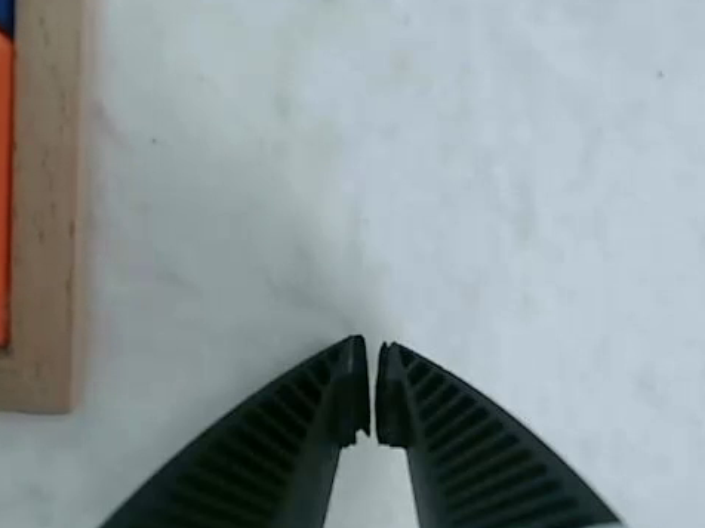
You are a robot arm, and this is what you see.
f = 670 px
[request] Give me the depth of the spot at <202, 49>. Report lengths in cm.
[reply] about 12.1 cm
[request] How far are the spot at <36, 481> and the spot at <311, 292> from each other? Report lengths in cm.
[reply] about 6.3 cm
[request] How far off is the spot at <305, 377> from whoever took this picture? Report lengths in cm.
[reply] about 11.5 cm
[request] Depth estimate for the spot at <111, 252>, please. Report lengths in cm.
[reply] about 12.6 cm
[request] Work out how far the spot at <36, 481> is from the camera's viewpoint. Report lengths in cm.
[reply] about 13.2 cm
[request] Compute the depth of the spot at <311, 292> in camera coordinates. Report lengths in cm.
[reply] about 12.8 cm
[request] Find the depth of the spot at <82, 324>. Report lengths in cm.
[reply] about 12.4 cm
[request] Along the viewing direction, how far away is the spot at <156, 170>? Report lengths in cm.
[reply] about 12.4 cm
